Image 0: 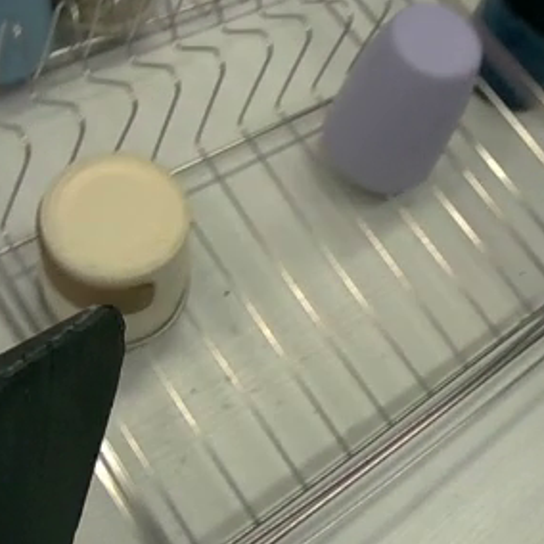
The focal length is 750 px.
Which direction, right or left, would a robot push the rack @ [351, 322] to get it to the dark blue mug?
Right.
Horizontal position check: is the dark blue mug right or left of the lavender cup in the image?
Right.
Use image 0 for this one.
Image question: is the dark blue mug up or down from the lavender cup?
Up.
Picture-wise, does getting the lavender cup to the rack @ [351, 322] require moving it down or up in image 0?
Down.
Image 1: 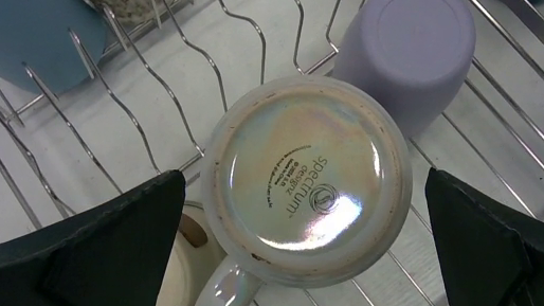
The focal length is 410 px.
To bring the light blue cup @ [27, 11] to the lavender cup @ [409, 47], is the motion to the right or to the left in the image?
Right.
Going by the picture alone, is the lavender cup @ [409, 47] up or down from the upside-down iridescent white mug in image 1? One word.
Up.
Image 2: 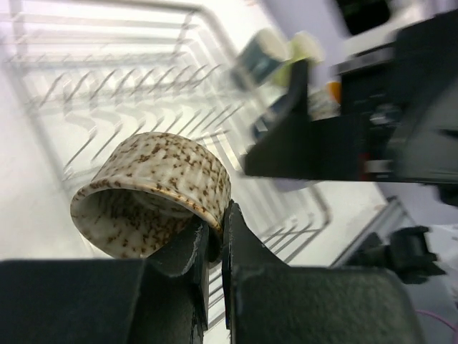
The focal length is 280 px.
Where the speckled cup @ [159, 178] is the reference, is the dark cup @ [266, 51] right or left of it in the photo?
Right.
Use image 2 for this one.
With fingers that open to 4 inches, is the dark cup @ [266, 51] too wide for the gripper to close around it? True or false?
False.
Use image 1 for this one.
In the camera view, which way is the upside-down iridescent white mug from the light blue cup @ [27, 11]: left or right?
Right.
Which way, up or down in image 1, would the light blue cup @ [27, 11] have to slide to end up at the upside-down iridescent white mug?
Down.
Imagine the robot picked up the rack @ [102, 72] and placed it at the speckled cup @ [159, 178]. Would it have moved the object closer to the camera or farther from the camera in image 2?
Closer.
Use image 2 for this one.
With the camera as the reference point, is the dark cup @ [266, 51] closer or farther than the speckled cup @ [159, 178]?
Farther.
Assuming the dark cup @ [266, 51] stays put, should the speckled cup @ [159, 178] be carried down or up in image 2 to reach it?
Up.
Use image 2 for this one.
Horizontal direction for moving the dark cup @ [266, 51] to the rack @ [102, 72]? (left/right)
Left.
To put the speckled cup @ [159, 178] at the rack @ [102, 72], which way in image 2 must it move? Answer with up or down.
Up.
